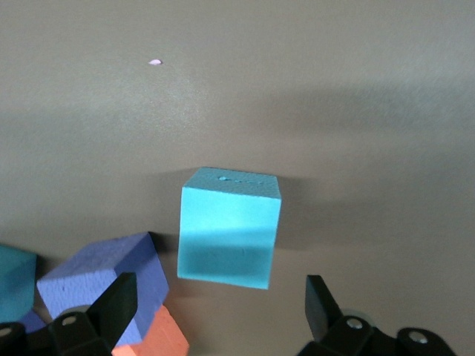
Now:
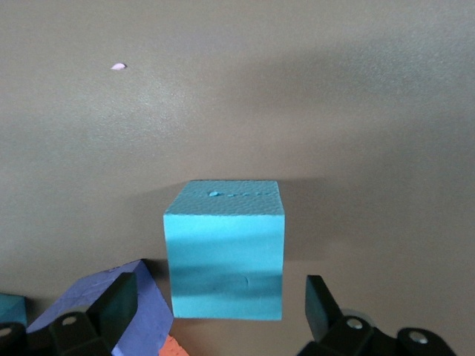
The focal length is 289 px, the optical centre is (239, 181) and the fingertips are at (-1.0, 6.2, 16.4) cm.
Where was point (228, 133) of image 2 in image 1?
[240, 130]
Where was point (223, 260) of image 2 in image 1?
[226, 231]
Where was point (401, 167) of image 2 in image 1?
[382, 177]
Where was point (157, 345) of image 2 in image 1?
[154, 307]
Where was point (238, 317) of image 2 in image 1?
[231, 282]
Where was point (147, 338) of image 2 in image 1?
[146, 298]
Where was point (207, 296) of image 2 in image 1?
[208, 261]
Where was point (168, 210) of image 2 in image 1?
[186, 184]
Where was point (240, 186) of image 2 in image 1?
[245, 176]
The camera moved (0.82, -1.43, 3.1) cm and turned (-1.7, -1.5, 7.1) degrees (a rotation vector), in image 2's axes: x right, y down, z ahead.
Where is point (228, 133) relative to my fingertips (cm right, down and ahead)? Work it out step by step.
In image 1: (240, 130)
Lens distortion: small
With the camera's turn undone = (240, 130) rotated by (1.7, 1.5, -7.1) degrees = (241, 121)
Parallax in x = 241 - 228 = 13 px
Pixels from centre = 241 - 239 = 2 px
Depth = (focal length * move right - pixels from centre * move ahead) / parallax = (289 * 0.82 - 2 * 3.1) / 13 = (236.98 - 6.2) / 13 = 230.78 / 13 = 17.8 cm
Right of the camera = (x - centre x) * depth / focal length = (228 - 239) * 17.8 / 289 = -0.7 cm
Down from the camera = (y - centre y) * depth / focal length = (133 - 181) * 17.8 / 289 = -3.0 cm
From the fingertips = (right, down, depth) - fingertips = (-0.7, -3.0, 17.8) - (-1.0, 6.2, 16.4) = (0.3, -9.2, 1.4) cm
Between the fingers? no
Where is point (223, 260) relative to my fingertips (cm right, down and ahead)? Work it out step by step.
In image 1: (226, 231)
Lens distortion: small
With the camera's turn undone = (226, 231) rotated by (1.7, 1.5, -7.1) degrees = (239, 223)
Parallax in y = 223 - 260 = -37 px
Pixels from centre = 223 - 181 = 42 px
Depth = (focal length * move down - pixels from centre * move ahead) / parallax = (289 * (-1.43) - 42 * 3.1) / (-37) = (-413.27 - 130.2) / (-37) = -543.47 / (-37) = 14.7 cm
Right of the camera = (x - centre x) * depth / focal length = (223 - 239) * 14.7 / 289 = -0.8 cm
Down from the camera = (y - centre y) * depth / focal length = (260 - 181) * 14.7 / 289 = 4.0 cm
From the fingertips = (right, down, depth) - fingertips = (-0.8, 4.0, 14.7) - (-1.0, 6.2, 16.4) = (0.2, -2.2, -1.7) cm
Between the fingers? no
